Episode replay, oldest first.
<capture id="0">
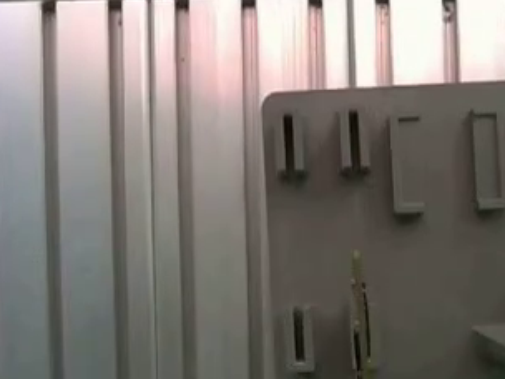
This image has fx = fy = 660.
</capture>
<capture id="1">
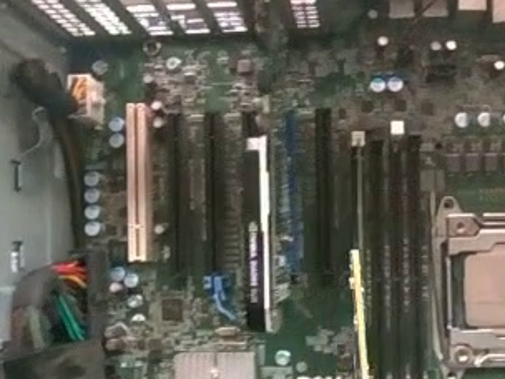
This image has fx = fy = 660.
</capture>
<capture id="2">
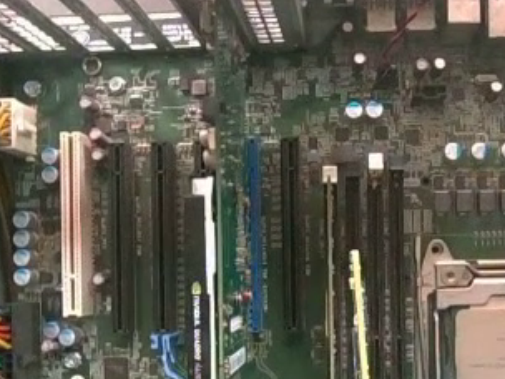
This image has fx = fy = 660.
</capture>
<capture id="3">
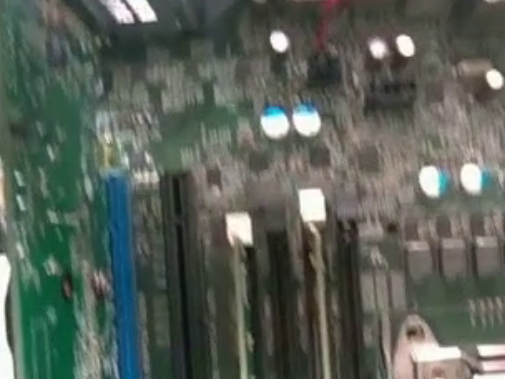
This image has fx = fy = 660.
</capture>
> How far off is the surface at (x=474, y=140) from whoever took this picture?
About 7.8 inches.
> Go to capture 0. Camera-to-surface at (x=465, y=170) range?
About 14.6 inches.
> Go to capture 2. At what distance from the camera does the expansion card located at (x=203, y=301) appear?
About 9.7 inches.
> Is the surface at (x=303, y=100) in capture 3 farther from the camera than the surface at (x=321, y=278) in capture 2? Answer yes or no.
No.
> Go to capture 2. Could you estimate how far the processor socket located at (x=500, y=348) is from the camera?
About 11.2 inches.
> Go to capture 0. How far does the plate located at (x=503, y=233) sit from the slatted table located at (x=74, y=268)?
About 9.9 inches.
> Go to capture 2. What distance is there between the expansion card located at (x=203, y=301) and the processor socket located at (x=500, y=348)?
About 5.5 inches.
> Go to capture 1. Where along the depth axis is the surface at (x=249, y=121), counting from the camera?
About 14.6 inches.
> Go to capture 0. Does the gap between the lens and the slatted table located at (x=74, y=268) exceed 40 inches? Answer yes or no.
No.
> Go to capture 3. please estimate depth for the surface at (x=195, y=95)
About 8.2 inches.
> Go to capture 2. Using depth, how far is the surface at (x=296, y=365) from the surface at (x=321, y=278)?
About 1.7 inches.
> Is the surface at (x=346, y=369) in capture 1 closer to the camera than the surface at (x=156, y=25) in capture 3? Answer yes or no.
No.
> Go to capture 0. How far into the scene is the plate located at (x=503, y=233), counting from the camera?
About 14.4 inches.
